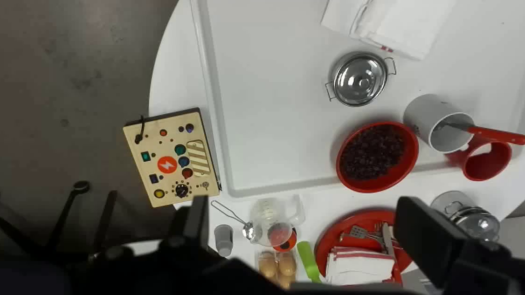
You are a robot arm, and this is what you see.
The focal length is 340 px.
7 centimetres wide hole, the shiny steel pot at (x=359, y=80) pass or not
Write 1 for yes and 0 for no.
0
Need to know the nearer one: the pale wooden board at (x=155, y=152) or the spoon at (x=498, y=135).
Pretty sure it's the spoon.
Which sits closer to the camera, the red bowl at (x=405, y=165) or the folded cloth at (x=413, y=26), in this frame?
It looks like the folded cloth is nearer.
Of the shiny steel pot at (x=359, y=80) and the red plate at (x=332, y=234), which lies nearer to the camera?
The closer one is the shiny steel pot.
